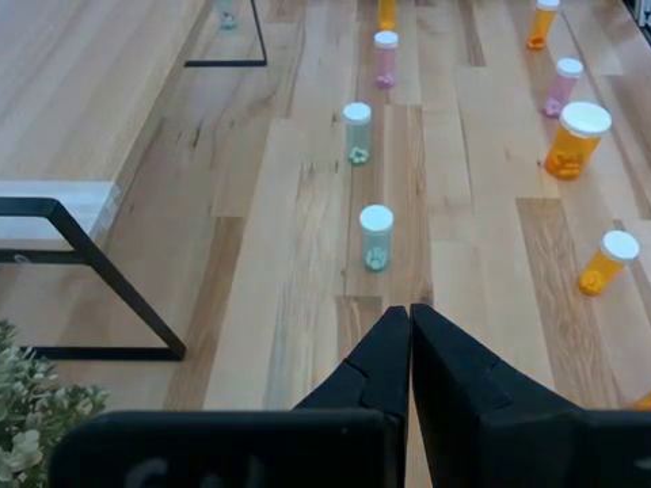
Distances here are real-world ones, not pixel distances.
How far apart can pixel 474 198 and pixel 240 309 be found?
9.74 inches

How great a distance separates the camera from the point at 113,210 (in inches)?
10.37

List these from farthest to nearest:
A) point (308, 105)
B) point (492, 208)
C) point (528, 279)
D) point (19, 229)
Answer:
point (308, 105) > point (492, 208) > point (528, 279) > point (19, 229)

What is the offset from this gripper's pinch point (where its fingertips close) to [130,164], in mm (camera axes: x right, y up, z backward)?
(-140, 69, -176)

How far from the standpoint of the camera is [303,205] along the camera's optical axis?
44.1 centimetres

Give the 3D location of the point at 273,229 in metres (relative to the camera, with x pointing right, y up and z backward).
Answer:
(-0.049, 0.013, -0.426)

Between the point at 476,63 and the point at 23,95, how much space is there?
490mm

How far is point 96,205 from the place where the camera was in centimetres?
25.9

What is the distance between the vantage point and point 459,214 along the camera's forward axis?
16.47 inches

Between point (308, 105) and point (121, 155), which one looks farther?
point (308, 105)

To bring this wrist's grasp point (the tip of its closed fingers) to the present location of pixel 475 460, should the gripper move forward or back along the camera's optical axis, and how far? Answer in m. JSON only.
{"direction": "back", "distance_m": 0.050}

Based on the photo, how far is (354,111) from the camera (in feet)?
1.386

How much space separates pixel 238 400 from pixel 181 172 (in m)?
0.256

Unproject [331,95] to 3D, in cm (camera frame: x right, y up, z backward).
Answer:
(0.9, 18.1, -54.0)

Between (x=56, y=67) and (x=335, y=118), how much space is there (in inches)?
10.74

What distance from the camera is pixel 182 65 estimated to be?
35.0 centimetres

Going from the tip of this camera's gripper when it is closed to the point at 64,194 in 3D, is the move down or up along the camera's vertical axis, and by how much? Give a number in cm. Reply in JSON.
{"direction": "up", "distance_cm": 4.9}

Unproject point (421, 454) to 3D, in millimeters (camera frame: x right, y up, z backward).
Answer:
(67, -147, -298)

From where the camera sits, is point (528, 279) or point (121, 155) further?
point (528, 279)

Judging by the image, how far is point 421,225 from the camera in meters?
0.416

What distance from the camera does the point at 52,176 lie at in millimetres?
276

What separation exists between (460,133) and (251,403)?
0.355 metres

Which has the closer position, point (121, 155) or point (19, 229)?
point (19, 229)

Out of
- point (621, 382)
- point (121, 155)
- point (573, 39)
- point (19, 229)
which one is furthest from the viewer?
point (573, 39)

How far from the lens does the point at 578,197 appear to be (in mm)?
420

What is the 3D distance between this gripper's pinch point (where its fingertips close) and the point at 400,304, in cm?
26.6

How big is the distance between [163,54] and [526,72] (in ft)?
1.430
